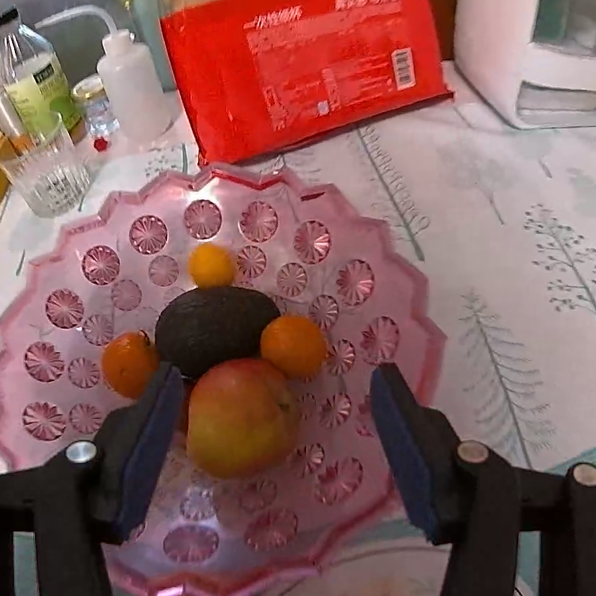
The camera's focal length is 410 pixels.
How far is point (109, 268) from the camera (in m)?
0.293
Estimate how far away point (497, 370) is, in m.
0.253
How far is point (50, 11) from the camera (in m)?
0.416
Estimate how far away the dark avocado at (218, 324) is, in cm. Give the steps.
Actual size ≈ 8.1 cm
Edges: (155, 350), (274, 303)
Size in pixels = √((274 - 155)² + (350 - 303)²) = 128 px
Depth = focal length · actual size / size in pixels = 410 · 8.1 / 128 = 25.9 cm
